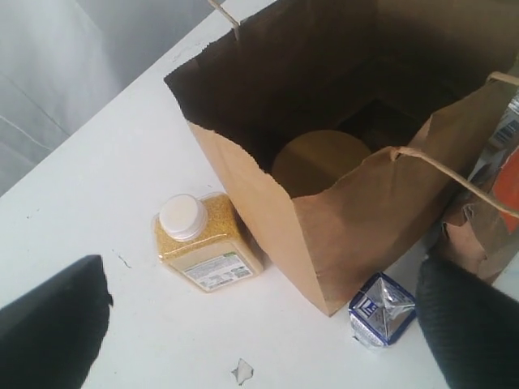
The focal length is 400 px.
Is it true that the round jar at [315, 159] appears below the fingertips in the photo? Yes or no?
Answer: No
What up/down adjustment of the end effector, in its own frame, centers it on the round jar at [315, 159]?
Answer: Down by 1.5 in
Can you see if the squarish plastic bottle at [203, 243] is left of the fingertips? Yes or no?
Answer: Yes
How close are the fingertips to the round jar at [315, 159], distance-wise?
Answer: 9.7 in
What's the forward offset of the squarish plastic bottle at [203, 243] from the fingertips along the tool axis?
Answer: 9.0 in
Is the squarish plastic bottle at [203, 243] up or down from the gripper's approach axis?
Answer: Down
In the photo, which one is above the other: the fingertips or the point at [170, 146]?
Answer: The point at [170, 146]
